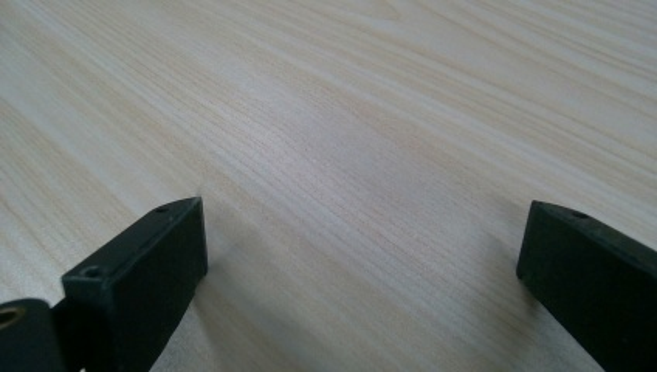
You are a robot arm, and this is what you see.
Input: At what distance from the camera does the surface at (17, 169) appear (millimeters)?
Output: It's 115 mm away.
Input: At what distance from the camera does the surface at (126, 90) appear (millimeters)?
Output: It's 132 mm away.
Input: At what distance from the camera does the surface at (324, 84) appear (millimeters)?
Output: It's 132 mm away.
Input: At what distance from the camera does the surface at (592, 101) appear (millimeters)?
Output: It's 128 mm away.
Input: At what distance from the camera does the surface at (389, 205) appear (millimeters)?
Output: It's 109 mm away.
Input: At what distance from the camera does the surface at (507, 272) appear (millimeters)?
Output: It's 99 mm away.
